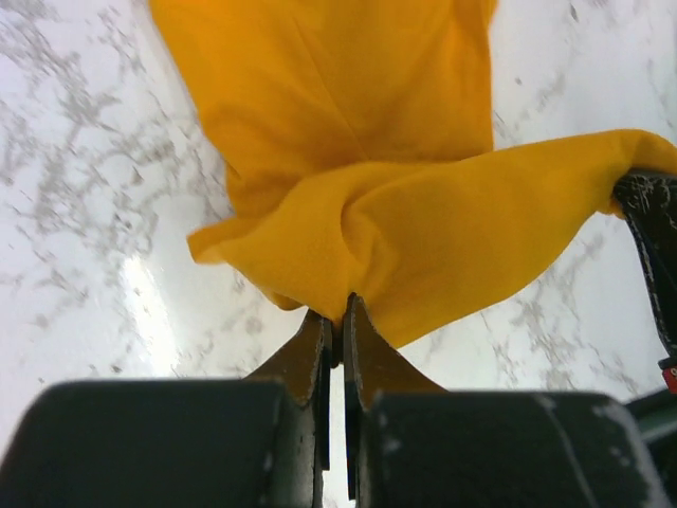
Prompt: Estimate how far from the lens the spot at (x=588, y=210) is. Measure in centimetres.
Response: Looks like 18.0 centimetres.

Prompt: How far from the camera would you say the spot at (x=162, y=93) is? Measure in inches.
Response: Its depth is about 10.8 inches.

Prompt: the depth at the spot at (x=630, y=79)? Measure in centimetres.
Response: Estimated at 36.8 centimetres.

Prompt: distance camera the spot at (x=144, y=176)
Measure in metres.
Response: Looks like 0.275 metres.

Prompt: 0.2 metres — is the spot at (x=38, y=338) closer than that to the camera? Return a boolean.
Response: false

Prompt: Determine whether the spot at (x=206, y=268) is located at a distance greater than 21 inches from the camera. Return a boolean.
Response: false

